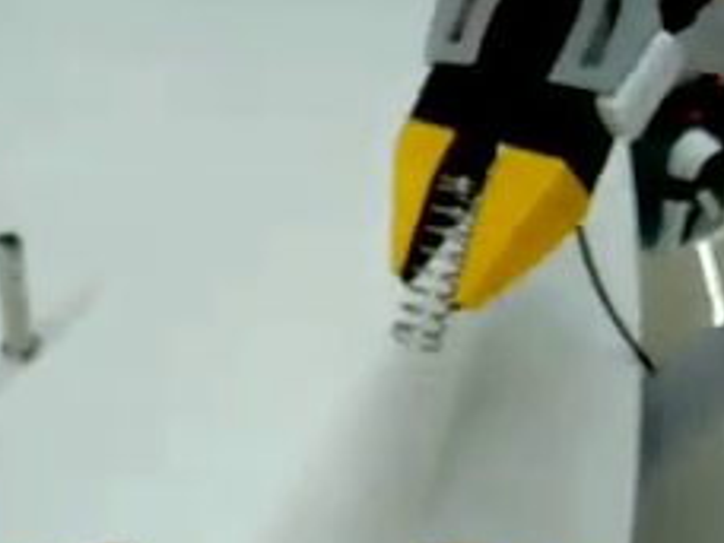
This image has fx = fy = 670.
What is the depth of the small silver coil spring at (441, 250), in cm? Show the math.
True size ≈ 5.2 cm
Edges: (414, 346), (462, 178)
Apparent size = √((462 - 414)² + (346 - 178)²) = 175 px
Depth = focal length × true size / apparent size = 670 × 5.2 / 175 = 19.9 cm
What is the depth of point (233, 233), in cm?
35.8
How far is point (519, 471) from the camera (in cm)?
25.6
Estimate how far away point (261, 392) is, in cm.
27.3
